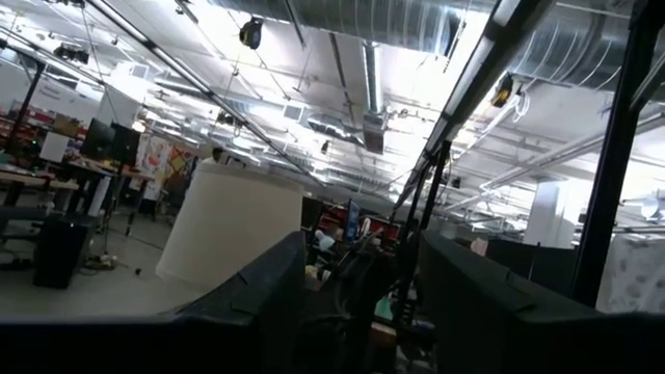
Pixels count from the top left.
In this image, the depth of the point at (407, 281) is roughly 216 centimetres.
Of the point at (459, 228) and the point at (640, 166), the camera is closer to the point at (640, 166).
The vector from the point at (640, 166) to the point at (334, 254) has a length of 349 centimetres.
For the point at (60, 145) versus the point at (334, 254), closer to the camera is the point at (334, 254).
Of the point at (352, 147) and the point at (28, 263), the more remote from the camera is the point at (352, 147).
The distance from the point at (407, 281) to the point at (28, 263) is 350 centimetres.
The point at (459, 228) and the point at (352, 147) are 224 centimetres apart.
